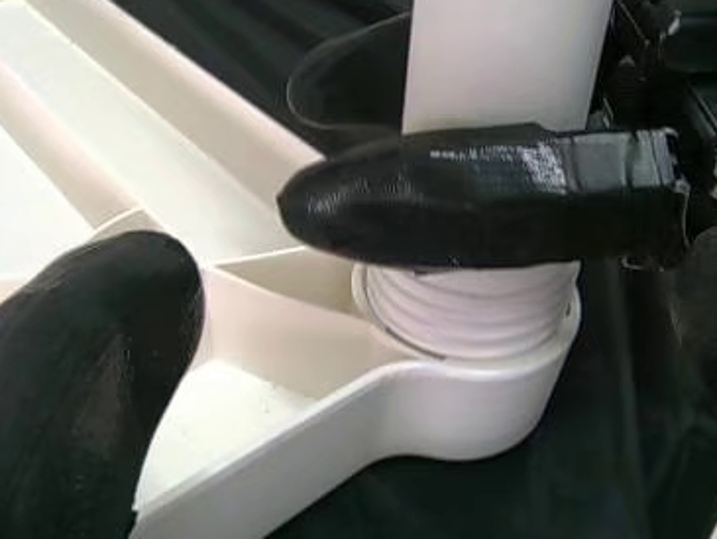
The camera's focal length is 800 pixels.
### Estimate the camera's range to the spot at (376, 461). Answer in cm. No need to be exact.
It's about 18 centimetres away.

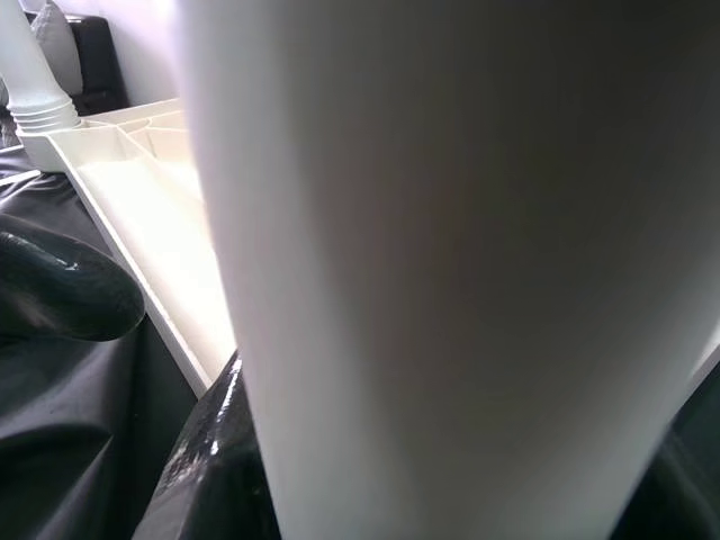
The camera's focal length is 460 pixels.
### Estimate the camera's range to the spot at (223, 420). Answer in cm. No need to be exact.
It's about 7 centimetres away.

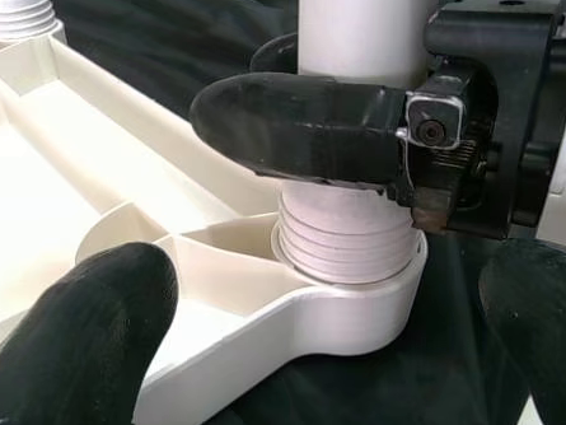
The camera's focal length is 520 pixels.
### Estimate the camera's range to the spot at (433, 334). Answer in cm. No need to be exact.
It's about 19 centimetres away.

